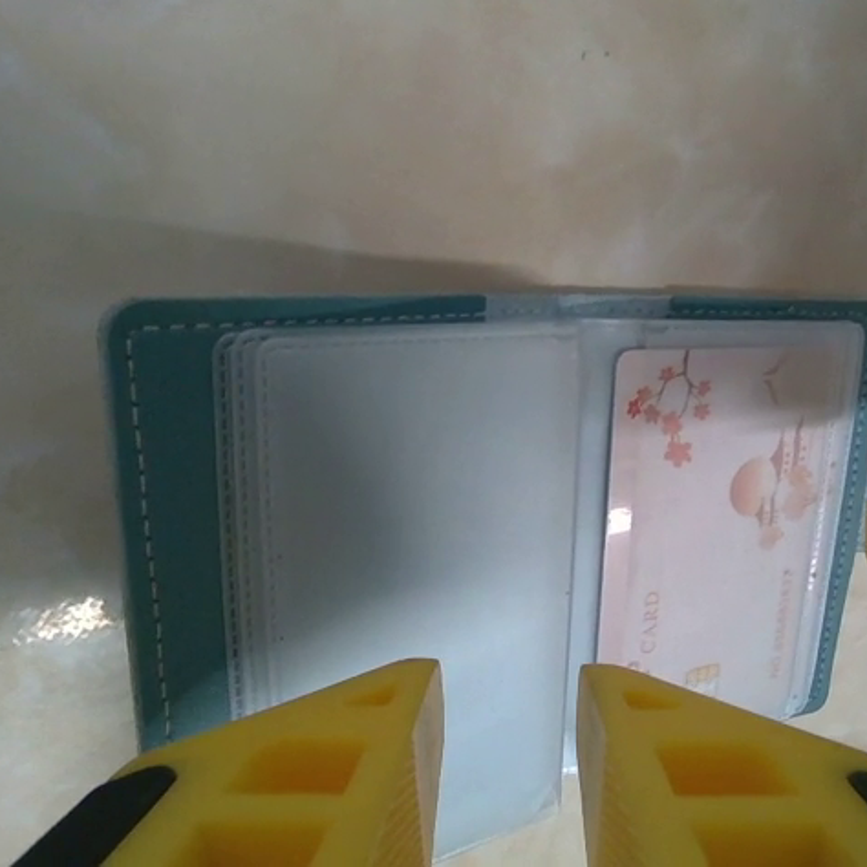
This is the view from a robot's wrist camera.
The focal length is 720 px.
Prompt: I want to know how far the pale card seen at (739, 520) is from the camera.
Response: It's roughly 15.2 cm from the lens.

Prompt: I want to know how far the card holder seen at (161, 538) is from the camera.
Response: It's roughly 10.7 cm from the lens.

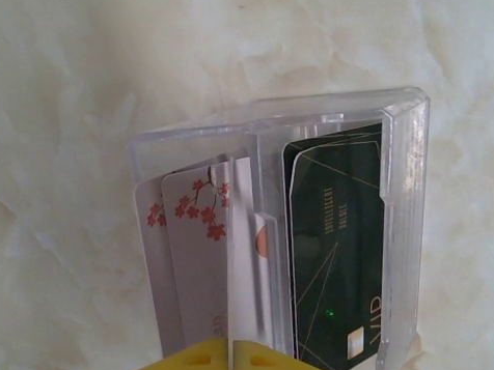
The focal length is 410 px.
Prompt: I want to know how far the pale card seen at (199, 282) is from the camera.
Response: It's roughly 12.3 cm from the lens.

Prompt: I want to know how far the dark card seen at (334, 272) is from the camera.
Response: It's roughly 13.0 cm from the lens.

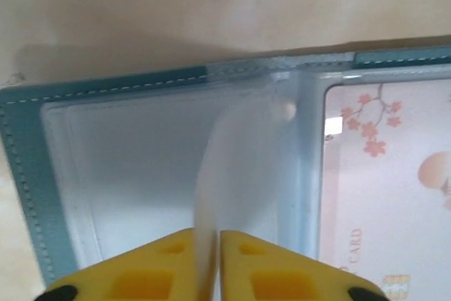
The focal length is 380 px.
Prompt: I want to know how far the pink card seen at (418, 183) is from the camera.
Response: It's roughly 11.5 cm from the lens.

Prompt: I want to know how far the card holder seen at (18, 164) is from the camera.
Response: It's roughly 12.2 cm from the lens.

